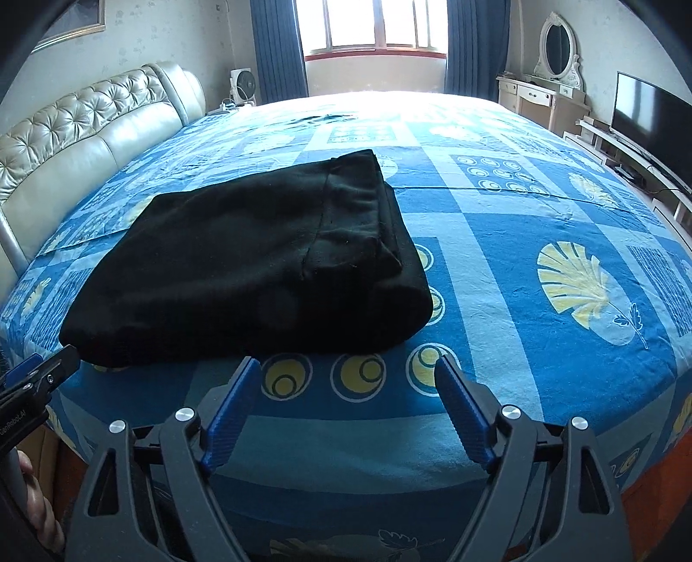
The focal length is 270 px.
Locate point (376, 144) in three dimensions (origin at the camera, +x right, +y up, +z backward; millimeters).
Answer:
(53, 273, -438)

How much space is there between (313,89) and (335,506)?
3.250 metres

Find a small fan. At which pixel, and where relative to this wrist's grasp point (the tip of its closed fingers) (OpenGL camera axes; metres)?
(243, 84), offset (-1.015, 2.019, -1.694)

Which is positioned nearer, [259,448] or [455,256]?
[259,448]

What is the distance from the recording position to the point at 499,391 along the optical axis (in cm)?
12.9

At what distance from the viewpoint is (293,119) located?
69.5 cm

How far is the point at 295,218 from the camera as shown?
18.5 centimetres

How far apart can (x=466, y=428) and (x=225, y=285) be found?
143 millimetres

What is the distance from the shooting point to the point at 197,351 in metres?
0.152

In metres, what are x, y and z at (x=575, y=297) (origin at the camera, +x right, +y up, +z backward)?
(0.197, -0.006, -0.168)

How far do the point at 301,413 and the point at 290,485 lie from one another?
0.140ft

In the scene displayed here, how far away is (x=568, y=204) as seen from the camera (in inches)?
10.61

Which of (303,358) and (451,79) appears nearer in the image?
(303,358)

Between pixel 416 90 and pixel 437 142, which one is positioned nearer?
pixel 437 142

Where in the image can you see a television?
(648, 113)

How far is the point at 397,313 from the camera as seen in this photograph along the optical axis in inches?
5.45

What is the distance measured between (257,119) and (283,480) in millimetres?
1085

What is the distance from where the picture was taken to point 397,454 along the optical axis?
0.115 metres

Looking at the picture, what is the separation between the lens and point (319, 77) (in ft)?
7.219
